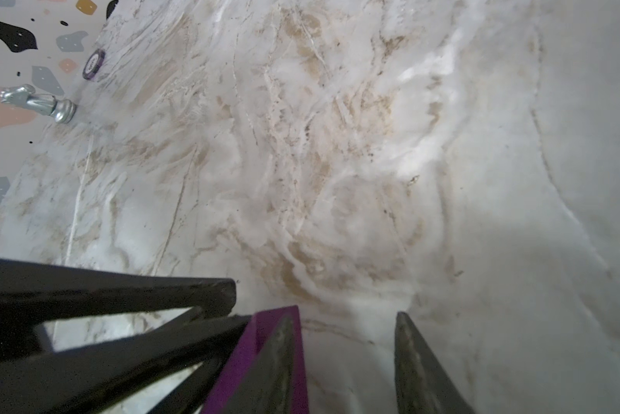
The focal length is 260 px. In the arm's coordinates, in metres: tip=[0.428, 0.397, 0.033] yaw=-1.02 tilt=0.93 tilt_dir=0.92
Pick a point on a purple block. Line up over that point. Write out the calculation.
Purple block: at (263, 322)
Where the gripper would land: (358, 325)
Error right in the picture ≈ -0.028 m
Error up in the picture ≈ 0.001 m
Picture right, in the arm's axes = (cos(yaw), sin(yaw)) = (cos(-1.02), sin(-1.02)) = (0.523, -0.852)
Picture up, in the arm's axes = (-sin(yaw), cos(yaw)) = (0.852, 0.523)
Move = error right * picture right + error up * picture up = -0.028 * (0.523, -0.852) + 0.001 * (0.852, 0.523) = (-0.014, 0.024) m
New position = tip + move = (0.428, 0.397) + (-0.014, 0.024) = (0.414, 0.421) m
Distance to move = sqrt((-0.014)^2 + 0.024^2) = 0.028 m
Lined up already (within 0.02 m)? 0.028 >= 0.02, so no
